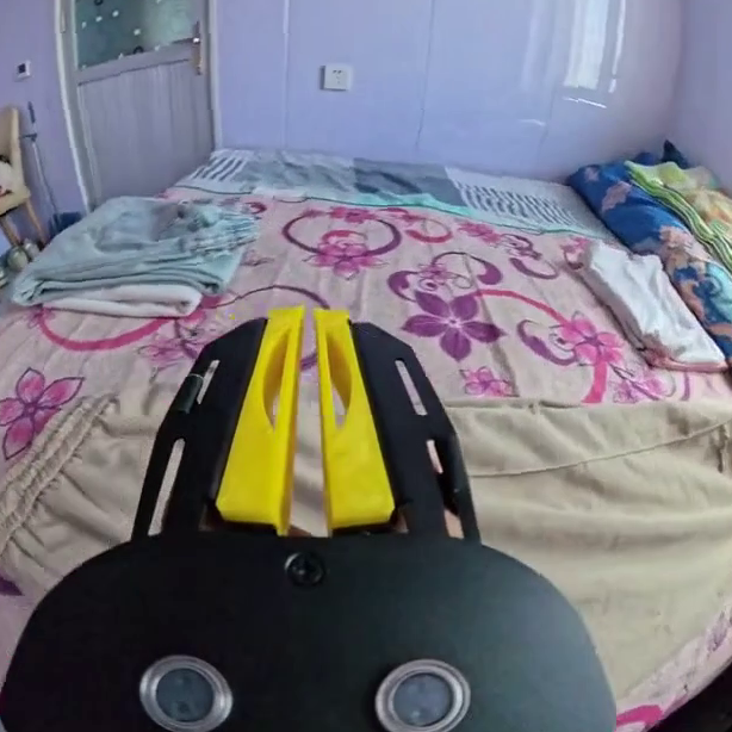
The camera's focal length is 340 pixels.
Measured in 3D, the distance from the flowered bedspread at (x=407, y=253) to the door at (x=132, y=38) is 2461 millimeters.
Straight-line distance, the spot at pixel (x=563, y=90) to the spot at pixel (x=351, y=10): 1424 millimeters.
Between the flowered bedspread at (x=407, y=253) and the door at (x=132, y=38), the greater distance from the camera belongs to the door.
